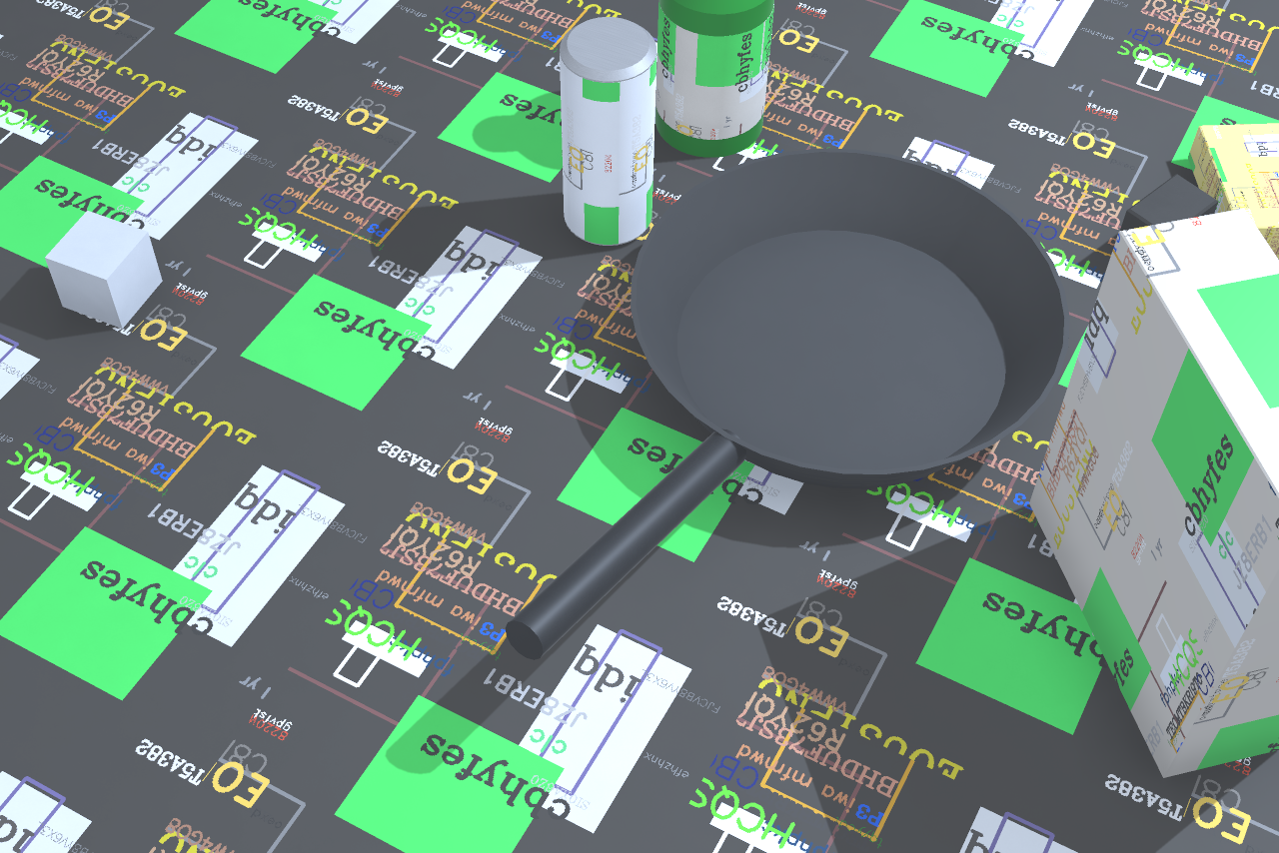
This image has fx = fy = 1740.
Depth estimate for the can located at column 608, row 129, please. I need it in millimeters. Tell me briefly. Somewhere near 957 mm.
Would the spot at pixel column 873, row 77 be more than 2000 mm from the camera in this shot? No
The pan located at column 825, row 340 is how far from the camera? I need it in millimeters. Answer in a sentence. The camera is 986 mm from the pan located at column 825, row 340.
Under 2000 mm from the camera, the cube located at column 104, row 269? Yes
